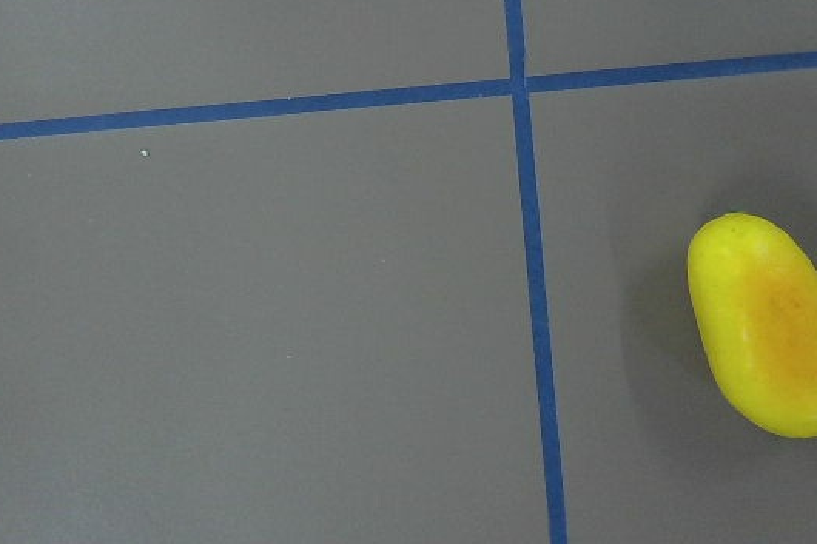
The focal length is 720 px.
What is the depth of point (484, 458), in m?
0.416
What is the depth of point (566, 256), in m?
0.416
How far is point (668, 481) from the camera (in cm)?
40.7
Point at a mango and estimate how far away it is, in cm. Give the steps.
Position in the image: (765, 324)
Endpoints: (738, 212), (792, 437)
Size in the image = sqrt((792 - 738)**2 + (437 - 212)**2) = 231 px
Real size ~ 11.5 cm
Distance = focal length * real size / size in the image = 720 * 11.5 / 231 = 35.8 cm
